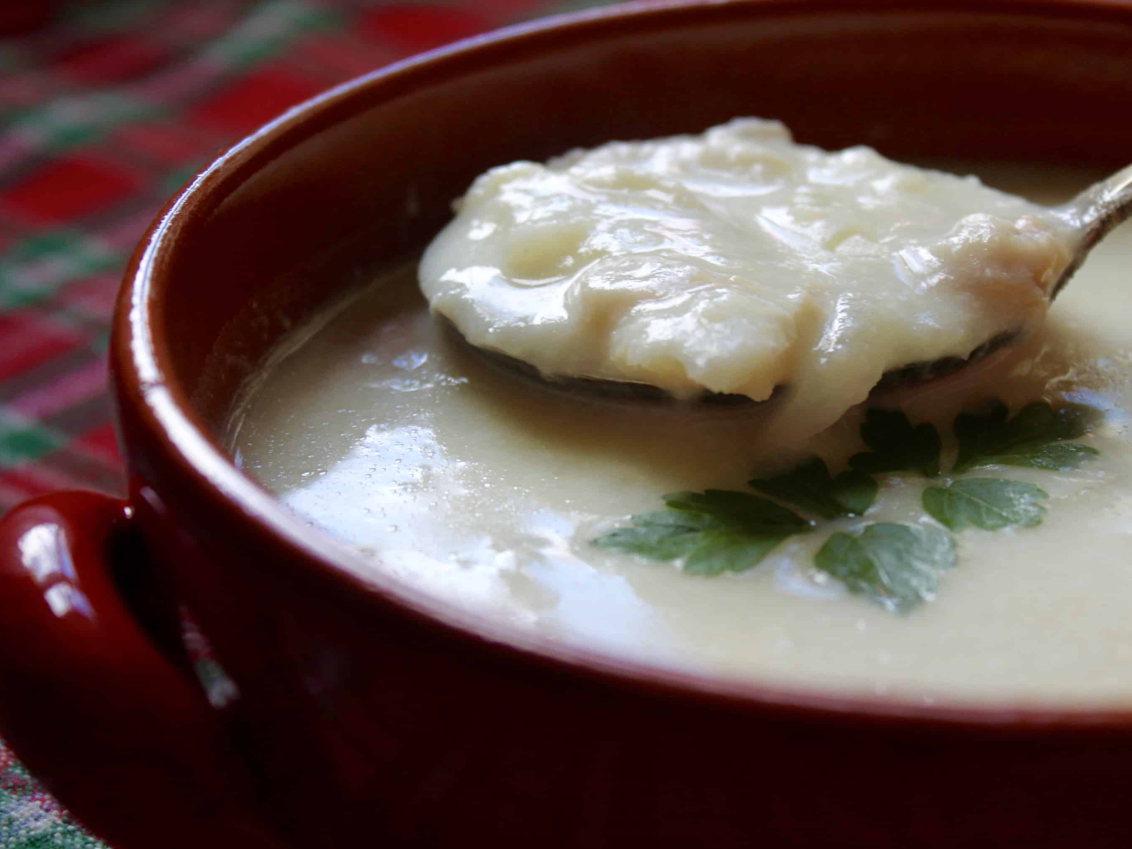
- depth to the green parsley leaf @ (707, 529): 8.4 inches
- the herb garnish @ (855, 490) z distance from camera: 8.6 inches
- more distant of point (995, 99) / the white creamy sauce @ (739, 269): Point (995, 99)
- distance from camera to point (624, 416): 9.1 inches
